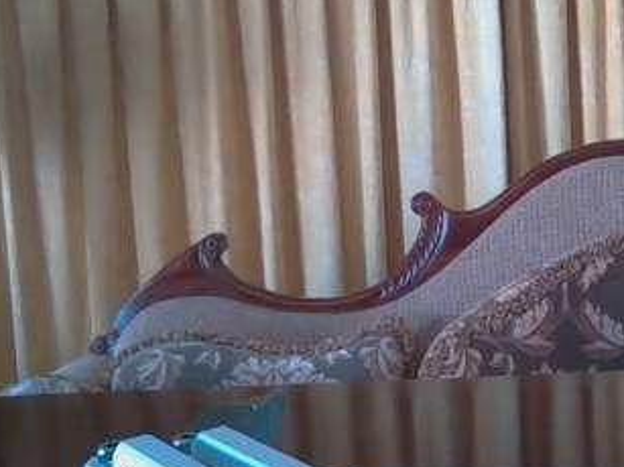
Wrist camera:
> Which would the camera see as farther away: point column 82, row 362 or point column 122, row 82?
point column 122, row 82
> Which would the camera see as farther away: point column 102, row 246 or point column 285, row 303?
point column 102, row 246
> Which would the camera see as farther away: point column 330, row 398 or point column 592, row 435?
point column 330, row 398
